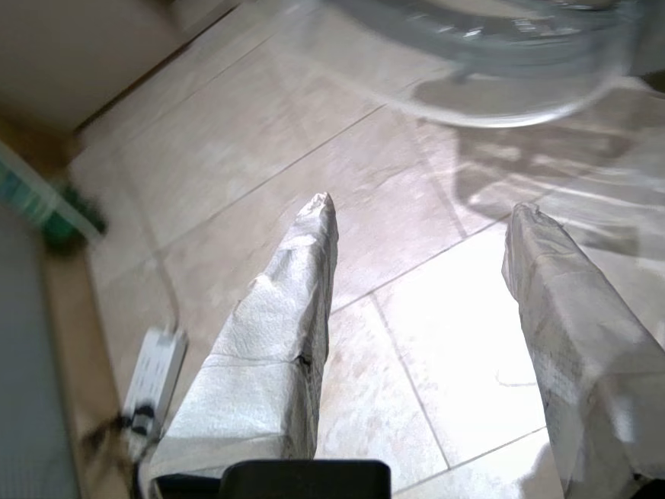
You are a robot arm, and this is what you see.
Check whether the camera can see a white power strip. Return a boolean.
True

